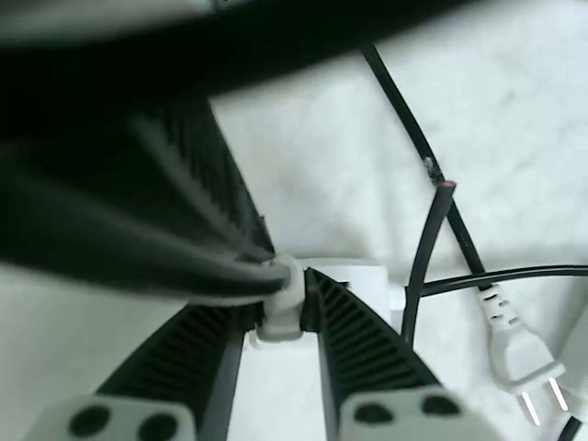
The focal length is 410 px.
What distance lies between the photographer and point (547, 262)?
0.156m

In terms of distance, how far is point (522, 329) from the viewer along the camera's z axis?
0.481 feet

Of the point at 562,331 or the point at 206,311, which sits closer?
the point at 206,311

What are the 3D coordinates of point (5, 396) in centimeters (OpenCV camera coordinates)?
(-10.1, 5.9, 13.9)

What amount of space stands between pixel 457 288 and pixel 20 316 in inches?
5.95

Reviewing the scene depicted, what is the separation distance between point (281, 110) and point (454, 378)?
0.117m

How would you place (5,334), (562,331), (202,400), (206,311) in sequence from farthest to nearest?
1. (562,331)
2. (5,334)
3. (206,311)
4. (202,400)

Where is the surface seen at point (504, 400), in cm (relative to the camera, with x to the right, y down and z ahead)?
(7.7, 6.9, 16.0)

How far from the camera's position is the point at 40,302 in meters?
0.138

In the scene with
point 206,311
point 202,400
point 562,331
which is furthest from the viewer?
point 562,331

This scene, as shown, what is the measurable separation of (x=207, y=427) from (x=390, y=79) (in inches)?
4.69

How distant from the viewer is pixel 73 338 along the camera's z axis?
140mm

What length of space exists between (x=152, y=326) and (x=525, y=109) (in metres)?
0.151

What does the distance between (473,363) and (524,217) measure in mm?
58

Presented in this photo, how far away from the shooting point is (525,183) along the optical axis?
15.1 centimetres

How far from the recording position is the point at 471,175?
0.488 ft

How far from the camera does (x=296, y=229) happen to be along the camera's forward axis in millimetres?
145

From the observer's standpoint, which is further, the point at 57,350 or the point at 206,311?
the point at 57,350

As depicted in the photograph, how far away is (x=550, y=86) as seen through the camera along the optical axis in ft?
0.484

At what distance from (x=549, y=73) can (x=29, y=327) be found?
0.199 meters

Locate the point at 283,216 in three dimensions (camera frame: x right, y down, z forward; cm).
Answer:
(-0.7, -0.2, 14.4)

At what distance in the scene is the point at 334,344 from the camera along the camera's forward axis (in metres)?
0.096

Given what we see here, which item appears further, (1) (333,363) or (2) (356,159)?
(2) (356,159)
